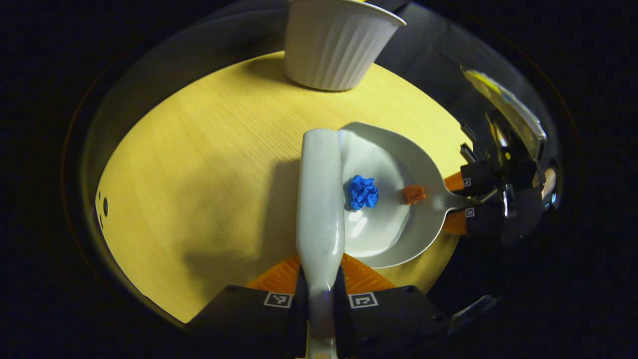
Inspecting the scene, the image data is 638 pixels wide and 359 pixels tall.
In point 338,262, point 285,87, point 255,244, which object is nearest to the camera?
point 338,262

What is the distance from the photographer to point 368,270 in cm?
10.2

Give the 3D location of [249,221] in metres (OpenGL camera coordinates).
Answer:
(-0.079, -0.051, -0.168)

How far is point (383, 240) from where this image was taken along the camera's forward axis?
0.170 meters

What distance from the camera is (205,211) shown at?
0.534 ft

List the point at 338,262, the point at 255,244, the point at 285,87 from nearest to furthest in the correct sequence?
the point at 338,262 < the point at 255,244 < the point at 285,87

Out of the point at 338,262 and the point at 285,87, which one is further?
the point at 285,87

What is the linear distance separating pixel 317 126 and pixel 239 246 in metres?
0.207

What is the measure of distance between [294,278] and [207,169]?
181 mm

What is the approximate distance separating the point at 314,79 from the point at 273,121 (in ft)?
0.369

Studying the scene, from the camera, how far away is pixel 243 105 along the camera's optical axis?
0.206 m

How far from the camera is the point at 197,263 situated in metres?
0.143

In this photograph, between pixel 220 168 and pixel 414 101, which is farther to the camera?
pixel 414 101

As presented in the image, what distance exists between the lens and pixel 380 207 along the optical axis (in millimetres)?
185

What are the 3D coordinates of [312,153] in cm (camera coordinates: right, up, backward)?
(-0.5, 2.8, -13.4)

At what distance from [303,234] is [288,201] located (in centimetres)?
8.0

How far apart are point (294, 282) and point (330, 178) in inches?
3.69

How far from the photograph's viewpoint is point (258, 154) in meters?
0.189

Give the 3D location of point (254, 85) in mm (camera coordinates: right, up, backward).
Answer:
(-116, 201, -224)

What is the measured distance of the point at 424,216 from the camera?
0.168 m

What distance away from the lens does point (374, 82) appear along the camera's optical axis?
0.271 m

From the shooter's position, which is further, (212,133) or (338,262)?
(212,133)

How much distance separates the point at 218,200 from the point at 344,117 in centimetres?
22.3
